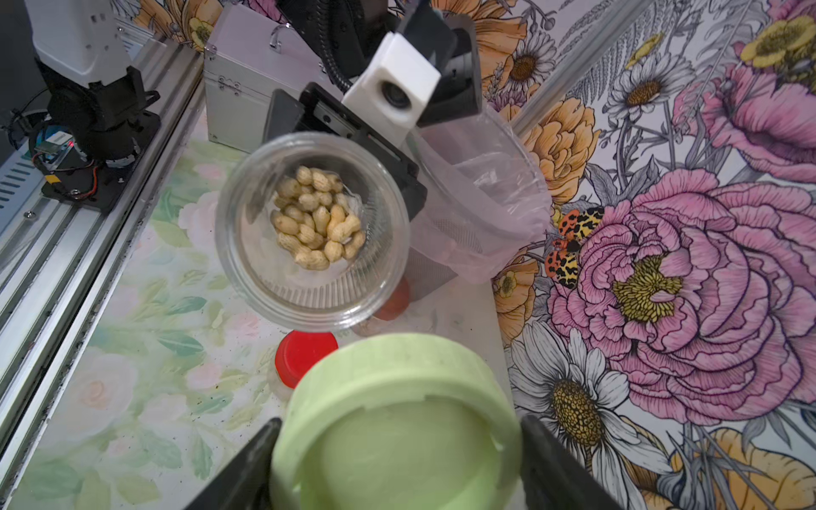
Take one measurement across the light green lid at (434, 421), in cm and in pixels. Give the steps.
Real size ≈ 6.6 cm
Endpoints: (284, 421), (517, 421)
Size in pixels = 517 - 284 = 233 px
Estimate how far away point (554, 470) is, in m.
0.072
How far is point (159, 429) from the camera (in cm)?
33.7
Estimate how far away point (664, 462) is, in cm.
39.5
